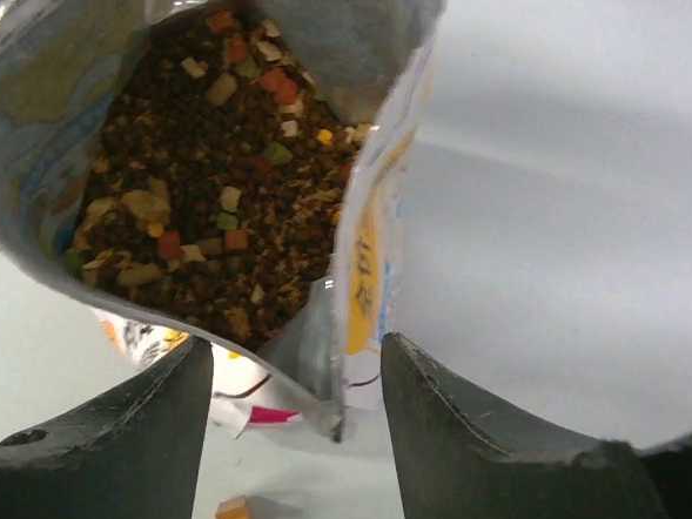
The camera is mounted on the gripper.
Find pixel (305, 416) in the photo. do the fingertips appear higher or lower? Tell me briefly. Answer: The fingertips are higher in the photo.
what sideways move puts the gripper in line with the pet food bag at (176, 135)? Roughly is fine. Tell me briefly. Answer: It comes to 7 centimetres left.
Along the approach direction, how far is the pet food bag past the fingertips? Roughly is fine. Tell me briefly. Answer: Around 18 centimetres to go.
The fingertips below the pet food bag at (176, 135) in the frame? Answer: Yes.
